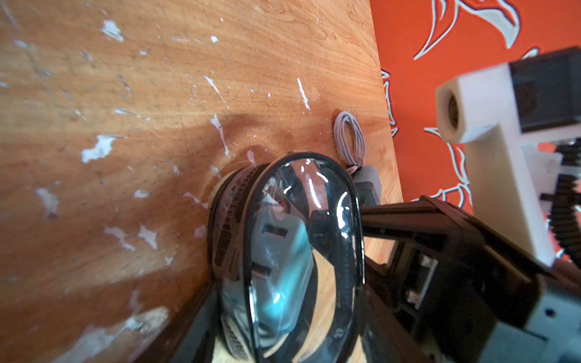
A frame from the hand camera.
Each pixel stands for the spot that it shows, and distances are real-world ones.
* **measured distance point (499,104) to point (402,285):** 4 in
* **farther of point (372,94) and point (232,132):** Point (372,94)
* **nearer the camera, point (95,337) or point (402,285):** Point (95,337)
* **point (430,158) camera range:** 21 in
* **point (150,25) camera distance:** 4 in
